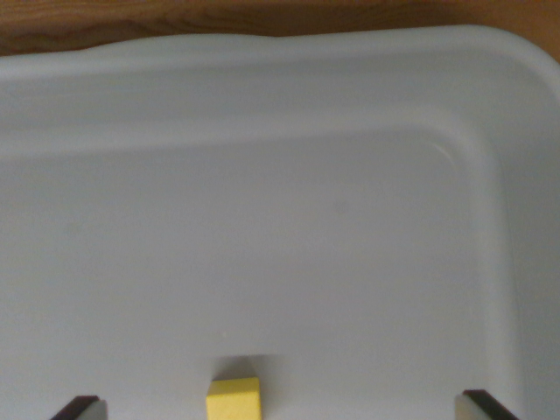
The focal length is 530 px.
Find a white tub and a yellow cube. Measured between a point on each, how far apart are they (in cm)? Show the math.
White tub: at (489, 105), depth: about 45.4 cm
Yellow cube: at (234, 399), depth: about 45.2 cm
Difference across the image: about 32.7 cm
Depth difference = 45.4 - 45.2 = 0.2 cm
Straight-line distance = sqrt(difference across the image^2 + depth difference^2) = sqrt(32.7^2 + 0.2^2) = 32.7 cm
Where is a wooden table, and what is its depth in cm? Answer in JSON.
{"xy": [131, 22], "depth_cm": 49.8}
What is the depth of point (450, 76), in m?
0.436
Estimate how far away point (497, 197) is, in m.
0.495
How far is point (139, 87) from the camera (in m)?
0.435
